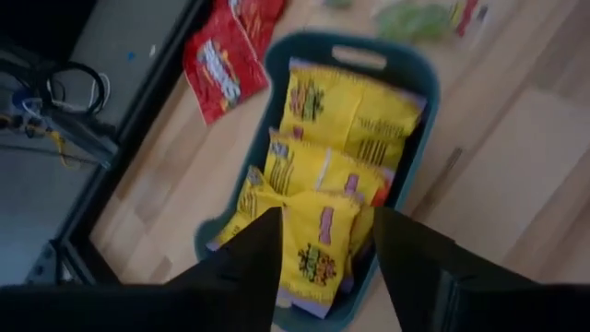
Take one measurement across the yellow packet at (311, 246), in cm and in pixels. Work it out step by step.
True span ≈ 6.3 cm
Endpoints: (297, 305), (325, 192)
Apparent span = √((325 − 297)² + (305 − 192)²) = 116 px
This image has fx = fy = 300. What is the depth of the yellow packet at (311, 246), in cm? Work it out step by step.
Depth = focal length × true span ÷ apparent span = 300 × 6.3 ÷ 116 = 16.3 cm
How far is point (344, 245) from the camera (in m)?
0.150
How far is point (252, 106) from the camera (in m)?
0.249
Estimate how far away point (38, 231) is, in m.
1.794
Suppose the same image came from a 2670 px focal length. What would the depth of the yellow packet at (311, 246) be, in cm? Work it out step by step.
Depth = focal length × true span ÷ apparent span = 2670 × 6.3 ÷ 116 = 145.0 cm
